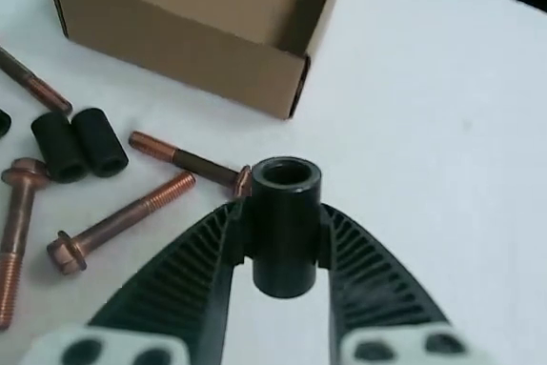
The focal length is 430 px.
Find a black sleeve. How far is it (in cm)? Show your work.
Pixel: (285, 255)
Edges: (288, 156), (288, 298)
Apparent size = 298 - 156 = 142 px
Physical size ≈ 4.4 cm
Distance from the camera = focal length × physical size / apparent size = 430 × 4.4 / 142 = 13.3 cm
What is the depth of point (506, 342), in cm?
22.5
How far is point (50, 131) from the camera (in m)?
0.216
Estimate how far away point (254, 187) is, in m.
0.122
